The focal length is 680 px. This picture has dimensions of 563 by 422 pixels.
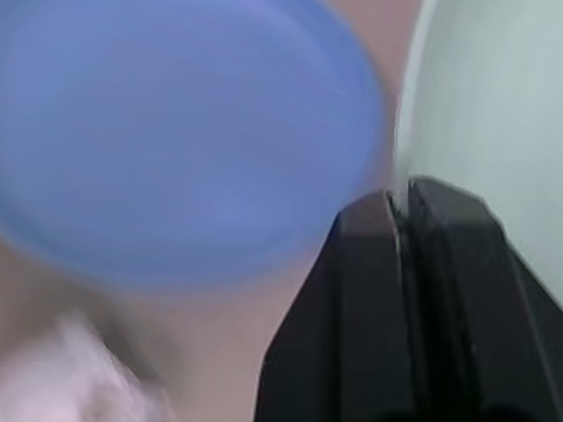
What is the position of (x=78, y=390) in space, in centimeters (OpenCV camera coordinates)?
(-7.0, 6.1, 24.6)

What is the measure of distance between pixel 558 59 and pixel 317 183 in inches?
7.91

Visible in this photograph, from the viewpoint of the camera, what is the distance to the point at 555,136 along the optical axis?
12.0 centimetres

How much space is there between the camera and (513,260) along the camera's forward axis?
0.235 feet

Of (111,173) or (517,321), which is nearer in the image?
(517,321)

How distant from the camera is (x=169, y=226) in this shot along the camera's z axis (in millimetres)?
297

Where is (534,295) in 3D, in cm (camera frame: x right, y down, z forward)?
(2.6, 0.9, 6.9)

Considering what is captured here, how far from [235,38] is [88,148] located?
0.324 feet

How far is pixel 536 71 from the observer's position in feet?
0.40

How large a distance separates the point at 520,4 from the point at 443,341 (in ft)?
0.25

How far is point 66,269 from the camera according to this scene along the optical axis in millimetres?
279

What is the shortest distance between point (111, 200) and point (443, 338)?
0.810 feet

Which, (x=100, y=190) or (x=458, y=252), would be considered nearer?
(x=458, y=252)

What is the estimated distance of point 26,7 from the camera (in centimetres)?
32.1

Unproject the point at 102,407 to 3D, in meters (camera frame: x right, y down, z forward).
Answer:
(-0.063, 0.069, 0.251)

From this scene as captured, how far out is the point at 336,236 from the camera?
0.08 meters

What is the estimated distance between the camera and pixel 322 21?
0.35 m

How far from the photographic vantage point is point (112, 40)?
1.124 feet

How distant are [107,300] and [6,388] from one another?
4.7 cm

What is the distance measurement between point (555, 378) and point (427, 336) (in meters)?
0.01

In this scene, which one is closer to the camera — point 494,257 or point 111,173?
point 494,257
